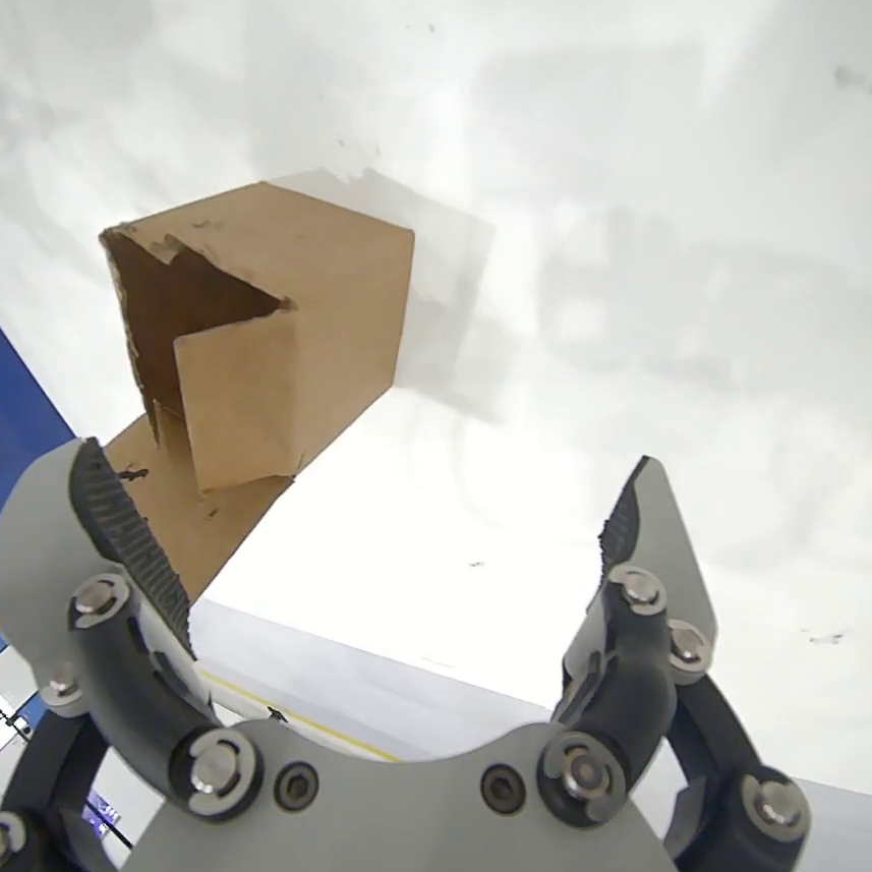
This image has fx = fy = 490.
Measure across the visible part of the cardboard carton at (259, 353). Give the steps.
True size ≈ 14.1 cm
Edge pixels: (256, 184), (263, 515)
Size in pixels = √((263 − 256)² + (515 − 184)²) = 331 px
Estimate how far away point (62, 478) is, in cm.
8.5
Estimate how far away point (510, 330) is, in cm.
20.3
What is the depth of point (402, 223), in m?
0.200
